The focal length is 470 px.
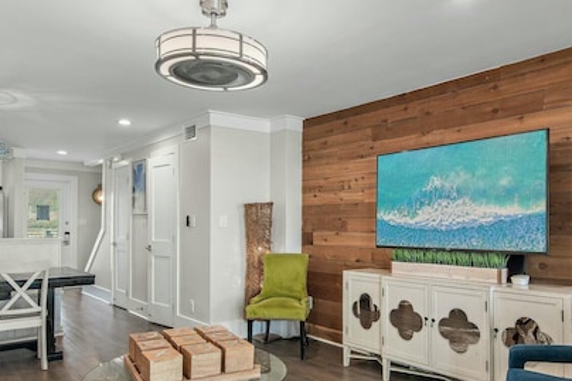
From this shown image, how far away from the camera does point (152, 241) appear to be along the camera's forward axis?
6.25m

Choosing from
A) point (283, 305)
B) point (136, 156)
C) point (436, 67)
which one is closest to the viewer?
point (436, 67)

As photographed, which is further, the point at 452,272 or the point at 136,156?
the point at 136,156

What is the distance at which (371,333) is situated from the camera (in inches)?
154

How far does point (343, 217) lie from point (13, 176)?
5.57 meters

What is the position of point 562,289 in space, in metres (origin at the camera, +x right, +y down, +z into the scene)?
(1.78, 0.64, 2.94)

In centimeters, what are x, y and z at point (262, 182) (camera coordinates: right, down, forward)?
(-26, -9, 544)

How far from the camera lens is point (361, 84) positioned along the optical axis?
161 inches

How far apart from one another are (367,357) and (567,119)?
8.12ft

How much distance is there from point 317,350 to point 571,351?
2663 millimetres

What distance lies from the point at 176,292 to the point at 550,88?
14.5 feet

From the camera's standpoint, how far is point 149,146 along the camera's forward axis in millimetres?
6482

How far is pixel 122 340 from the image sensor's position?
514 centimetres

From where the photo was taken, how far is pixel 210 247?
504cm

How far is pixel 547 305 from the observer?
9.23 feet

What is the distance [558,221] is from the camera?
3189mm

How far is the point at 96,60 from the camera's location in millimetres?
3546

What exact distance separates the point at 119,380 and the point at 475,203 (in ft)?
8.81

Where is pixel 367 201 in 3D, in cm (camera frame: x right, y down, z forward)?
(81, 12, 460)

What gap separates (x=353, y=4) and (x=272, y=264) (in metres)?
2.87

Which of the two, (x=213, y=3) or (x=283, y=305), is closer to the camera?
(x=213, y=3)

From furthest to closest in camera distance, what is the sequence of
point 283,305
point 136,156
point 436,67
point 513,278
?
point 136,156
point 283,305
point 436,67
point 513,278

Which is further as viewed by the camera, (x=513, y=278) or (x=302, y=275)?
(x=302, y=275)
